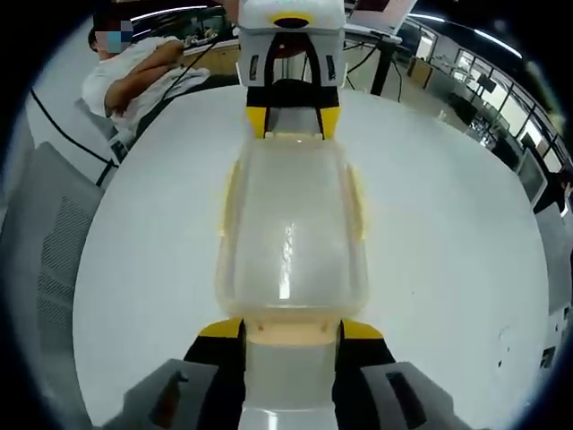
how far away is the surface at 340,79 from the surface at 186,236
around 20.4 cm

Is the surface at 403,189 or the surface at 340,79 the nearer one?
the surface at 340,79

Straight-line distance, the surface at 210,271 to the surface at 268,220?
around 6.2 cm

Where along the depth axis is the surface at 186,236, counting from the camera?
around 15.2 cm

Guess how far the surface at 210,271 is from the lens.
around 13.9 cm

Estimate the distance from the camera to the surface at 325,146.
around 19.5 cm

